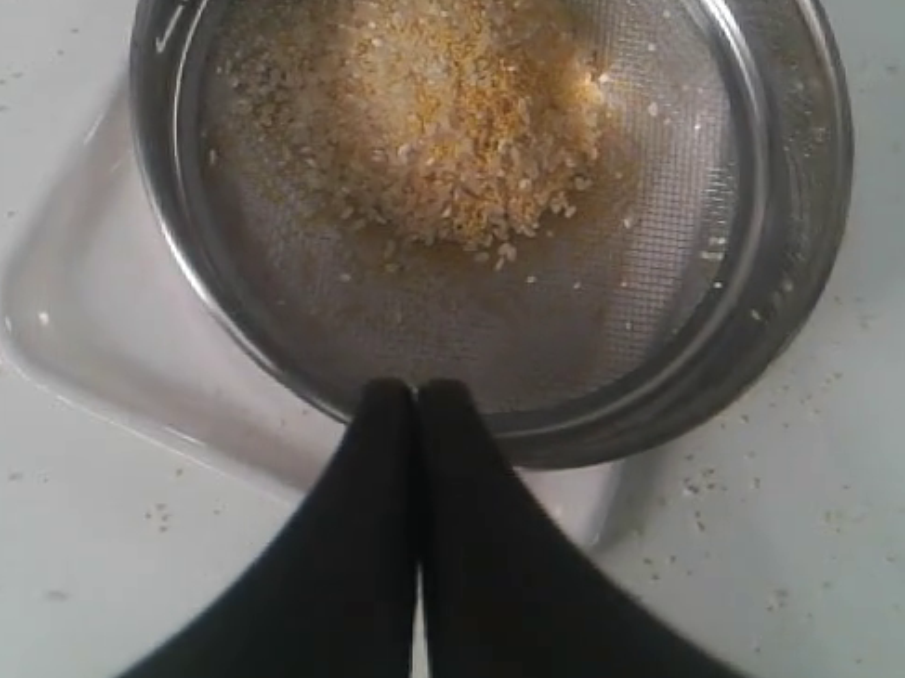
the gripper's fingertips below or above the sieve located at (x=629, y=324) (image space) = below
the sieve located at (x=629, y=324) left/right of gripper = right
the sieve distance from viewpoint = 30 cm
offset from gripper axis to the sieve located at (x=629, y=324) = right 7 cm, down 7 cm
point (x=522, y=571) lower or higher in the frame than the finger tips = lower
